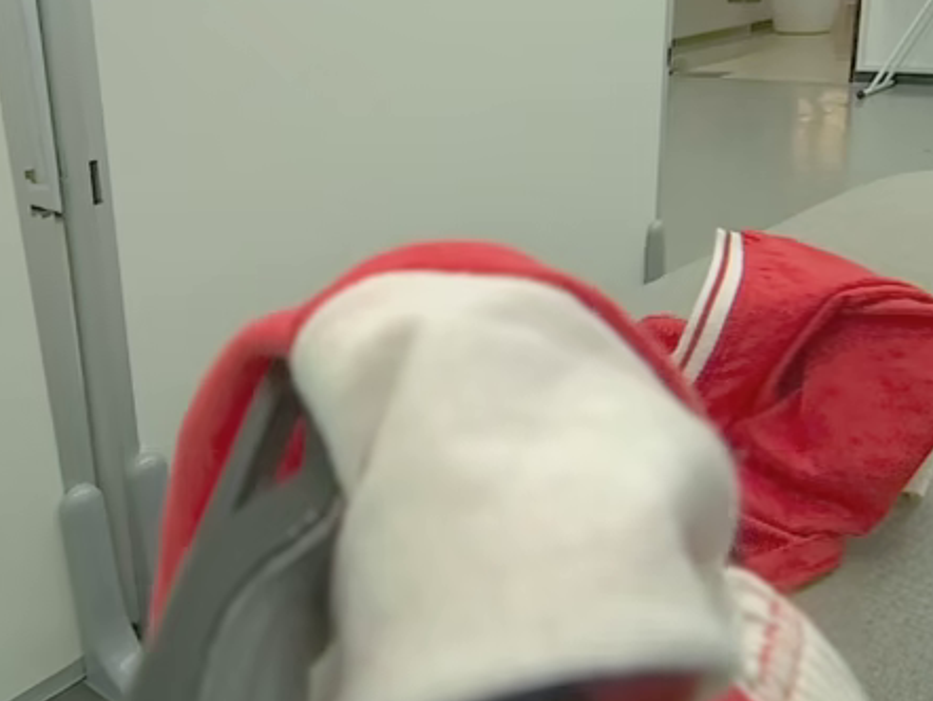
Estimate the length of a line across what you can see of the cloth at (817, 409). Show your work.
Physical size ≈ 12.2 cm
Edge pixels: (695, 306), (912, 490)
Apparent size = sqrt((912 - 695)^2 + (490 - 306)^2) = 285 px
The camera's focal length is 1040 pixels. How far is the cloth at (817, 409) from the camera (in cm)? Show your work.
Distance = focal length * physical size / apparent size = 1040 * 12.2 / 285 = 44.5 cm
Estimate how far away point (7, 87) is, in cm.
74.8
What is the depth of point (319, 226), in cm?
100.3
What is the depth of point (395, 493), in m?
0.077
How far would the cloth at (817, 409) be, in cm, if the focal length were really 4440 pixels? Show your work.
Distance = focal length * physical size / apparent size = 4440 * 12.2 / 285 = 190.1 cm
